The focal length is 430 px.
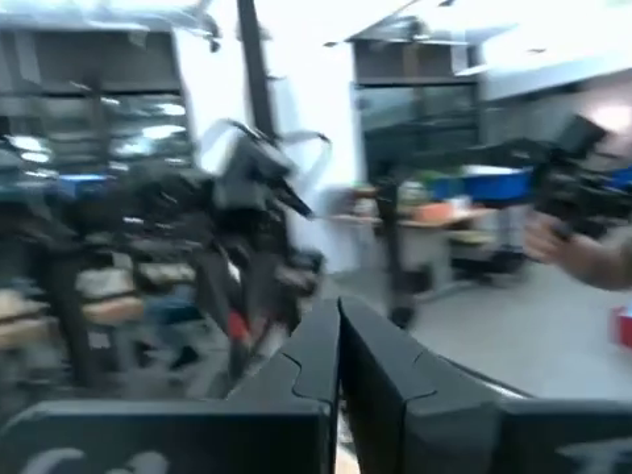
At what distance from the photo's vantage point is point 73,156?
3.869 m

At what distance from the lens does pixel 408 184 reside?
403.4 cm

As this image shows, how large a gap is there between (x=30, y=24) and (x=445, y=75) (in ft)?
14.369

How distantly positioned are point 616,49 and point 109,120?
200.57 inches

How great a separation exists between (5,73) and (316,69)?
295.4cm

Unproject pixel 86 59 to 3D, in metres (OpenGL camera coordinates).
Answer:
(-2.181, 1.679, -3.921)

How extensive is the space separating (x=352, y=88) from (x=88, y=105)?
2723 millimetres

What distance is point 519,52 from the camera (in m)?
5.018

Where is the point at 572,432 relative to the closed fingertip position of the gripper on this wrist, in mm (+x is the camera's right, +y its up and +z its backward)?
(17, 4, 74)

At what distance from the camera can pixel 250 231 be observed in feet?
1.607

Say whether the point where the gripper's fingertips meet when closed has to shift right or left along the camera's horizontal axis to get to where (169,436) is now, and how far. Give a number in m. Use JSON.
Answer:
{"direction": "left", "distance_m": 0.017}

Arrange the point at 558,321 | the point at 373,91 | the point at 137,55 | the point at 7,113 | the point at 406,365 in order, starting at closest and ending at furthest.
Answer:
the point at 406,365 < the point at 558,321 < the point at 7,113 < the point at 137,55 < the point at 373,91

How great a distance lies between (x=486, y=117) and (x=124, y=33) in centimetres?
421.5

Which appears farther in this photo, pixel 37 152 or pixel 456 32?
pixel 456 32

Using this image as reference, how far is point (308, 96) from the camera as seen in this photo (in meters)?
4.602

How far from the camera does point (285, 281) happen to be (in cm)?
49.2

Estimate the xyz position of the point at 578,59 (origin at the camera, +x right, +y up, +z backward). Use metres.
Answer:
(2.788, 1.884, -4.656)

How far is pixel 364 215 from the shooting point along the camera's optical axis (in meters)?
4.321

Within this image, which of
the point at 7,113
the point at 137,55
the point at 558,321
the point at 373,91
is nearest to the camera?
the point at 558,321

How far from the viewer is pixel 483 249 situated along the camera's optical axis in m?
4.153

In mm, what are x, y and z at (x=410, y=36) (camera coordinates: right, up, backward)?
(1069, 2297, -4935)

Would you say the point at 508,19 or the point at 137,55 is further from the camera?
the point at 508,19

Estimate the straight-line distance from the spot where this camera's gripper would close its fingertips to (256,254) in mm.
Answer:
382

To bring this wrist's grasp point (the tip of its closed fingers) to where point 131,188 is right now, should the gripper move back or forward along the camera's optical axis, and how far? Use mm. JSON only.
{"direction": "forward", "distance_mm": 419}

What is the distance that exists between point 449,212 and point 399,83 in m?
2.088

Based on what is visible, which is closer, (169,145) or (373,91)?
(169,145)

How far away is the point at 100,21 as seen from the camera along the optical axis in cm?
384.4
